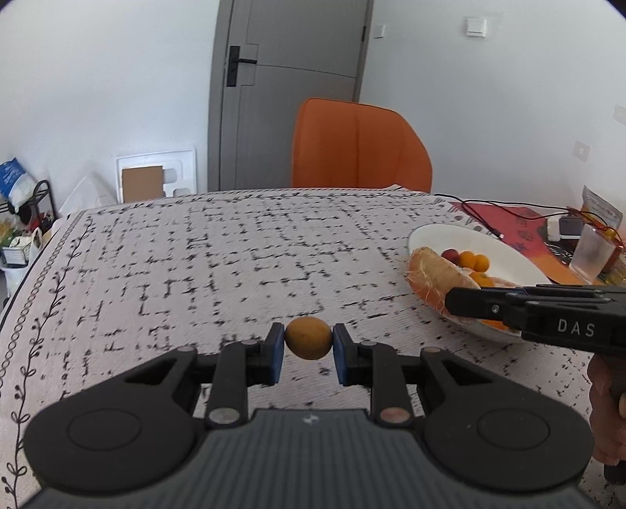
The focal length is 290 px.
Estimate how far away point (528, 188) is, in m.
0.744
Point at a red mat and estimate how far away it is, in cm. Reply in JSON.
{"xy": [508, 219], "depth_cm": 57.3}
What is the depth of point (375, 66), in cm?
137.4
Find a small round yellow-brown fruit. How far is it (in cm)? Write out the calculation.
Pixel: (308, 338)
Opposite edges: (308, 316), (308, 360)
Apparent size = 360 - 316 = 44 px
Real size: about 2.1 cm
Depth = focal length * real size / apparent size = 290 * 2.1 / 44 = 13.8 cm
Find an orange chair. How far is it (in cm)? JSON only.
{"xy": [359, 145], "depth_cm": 78.9}
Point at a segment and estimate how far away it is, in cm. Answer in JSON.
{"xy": [434, 274], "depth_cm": 18.8}
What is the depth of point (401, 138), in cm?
80.7
